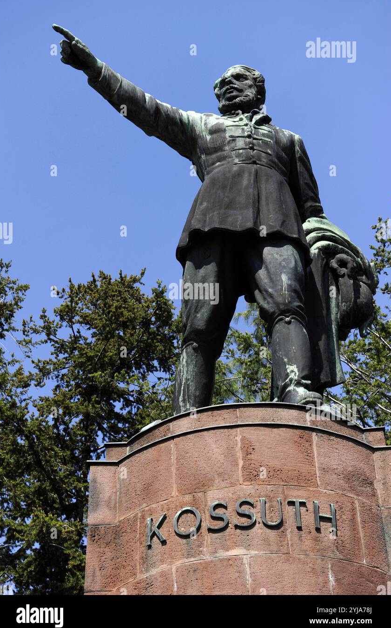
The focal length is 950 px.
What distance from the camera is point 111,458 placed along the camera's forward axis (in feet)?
20.5

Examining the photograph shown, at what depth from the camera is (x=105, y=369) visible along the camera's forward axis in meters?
19.8

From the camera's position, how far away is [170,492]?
5.61 meters

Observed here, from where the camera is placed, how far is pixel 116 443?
630cm

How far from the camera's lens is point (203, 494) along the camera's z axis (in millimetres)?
5500

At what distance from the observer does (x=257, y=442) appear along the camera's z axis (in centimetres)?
565

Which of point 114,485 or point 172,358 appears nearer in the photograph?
point 114,485

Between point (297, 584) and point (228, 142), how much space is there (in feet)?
12.1

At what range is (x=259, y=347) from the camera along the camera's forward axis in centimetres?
2050

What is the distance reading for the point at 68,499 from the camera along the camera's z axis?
18.2 m

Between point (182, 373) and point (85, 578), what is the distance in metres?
1.69

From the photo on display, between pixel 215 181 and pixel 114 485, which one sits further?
pixel 215 181

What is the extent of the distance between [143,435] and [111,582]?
39.2 inches

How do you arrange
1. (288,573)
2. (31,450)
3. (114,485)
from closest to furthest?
(288,573), (114,485), (31,450)

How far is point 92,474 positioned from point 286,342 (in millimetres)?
1597

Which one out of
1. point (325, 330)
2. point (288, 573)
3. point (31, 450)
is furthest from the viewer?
point (31, 450)

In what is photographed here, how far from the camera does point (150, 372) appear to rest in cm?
2098

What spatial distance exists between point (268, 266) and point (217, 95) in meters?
1.83

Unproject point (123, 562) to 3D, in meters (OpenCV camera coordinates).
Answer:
(-0.43, 1.47, 5.63)

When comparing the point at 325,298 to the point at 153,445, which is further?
the point at 325,298

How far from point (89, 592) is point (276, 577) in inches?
47.1

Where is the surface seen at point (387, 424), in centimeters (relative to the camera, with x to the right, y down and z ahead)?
(371, 213, 1841)

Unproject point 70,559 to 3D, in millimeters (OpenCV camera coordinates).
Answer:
(-2109, 4156, 16092)
